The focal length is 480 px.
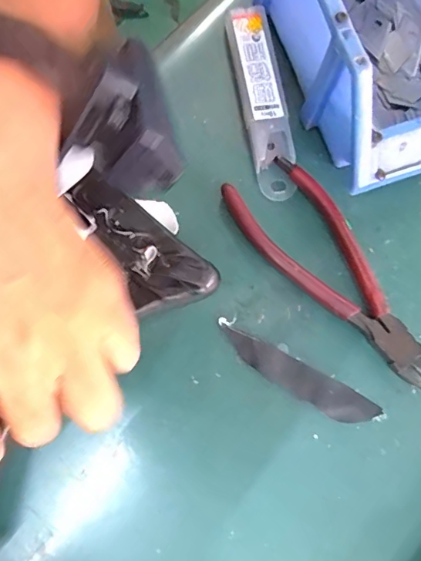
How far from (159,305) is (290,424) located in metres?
0.097

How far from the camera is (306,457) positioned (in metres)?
0.251

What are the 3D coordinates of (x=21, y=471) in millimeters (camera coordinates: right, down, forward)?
(-96, 97, 243)

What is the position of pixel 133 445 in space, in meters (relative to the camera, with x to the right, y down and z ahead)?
(-0.040, 0.086, 0.250)

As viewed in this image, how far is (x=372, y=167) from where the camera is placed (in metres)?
0.260

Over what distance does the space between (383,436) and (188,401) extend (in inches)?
4.13

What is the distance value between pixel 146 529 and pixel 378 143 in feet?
0.755

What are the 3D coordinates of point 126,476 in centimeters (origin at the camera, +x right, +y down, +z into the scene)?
(-4.3, 10.1, 24.6)

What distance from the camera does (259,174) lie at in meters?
0.292

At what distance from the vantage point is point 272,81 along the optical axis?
0.974 feet

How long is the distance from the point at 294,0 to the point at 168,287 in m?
0.184

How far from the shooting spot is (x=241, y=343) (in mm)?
264

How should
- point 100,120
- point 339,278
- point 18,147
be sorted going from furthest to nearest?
point 339,278, point 100,120, point 18,147

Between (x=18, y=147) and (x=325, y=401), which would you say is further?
(x=325, y=401)

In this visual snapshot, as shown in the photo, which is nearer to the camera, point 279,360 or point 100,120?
point 100,120

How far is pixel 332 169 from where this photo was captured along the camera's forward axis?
0.298 m

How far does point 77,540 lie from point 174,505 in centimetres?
5.0

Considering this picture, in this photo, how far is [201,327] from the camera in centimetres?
26.6

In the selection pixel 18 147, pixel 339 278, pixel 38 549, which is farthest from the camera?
pixel 339 278

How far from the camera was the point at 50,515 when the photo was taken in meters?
0.239

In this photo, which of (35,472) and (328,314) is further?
(328,314)

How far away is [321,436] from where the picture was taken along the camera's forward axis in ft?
0.837

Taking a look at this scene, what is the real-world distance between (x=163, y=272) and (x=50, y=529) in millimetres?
139
